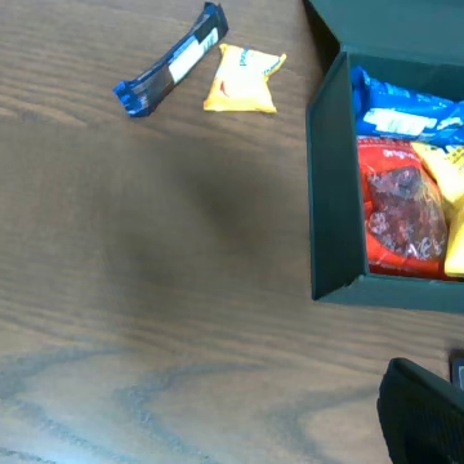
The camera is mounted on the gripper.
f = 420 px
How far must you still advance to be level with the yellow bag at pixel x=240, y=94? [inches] Around 12.2 in.
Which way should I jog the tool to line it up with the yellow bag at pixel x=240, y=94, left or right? Right.
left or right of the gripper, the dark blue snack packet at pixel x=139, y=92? Left.
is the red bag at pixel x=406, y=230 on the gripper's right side Yes.
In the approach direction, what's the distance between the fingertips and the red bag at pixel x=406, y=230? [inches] Around 8.3 in.
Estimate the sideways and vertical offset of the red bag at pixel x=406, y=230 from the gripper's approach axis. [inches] 6.5 in to the right; 2.5 in down.
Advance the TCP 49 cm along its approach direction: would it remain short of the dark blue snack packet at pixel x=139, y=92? No.
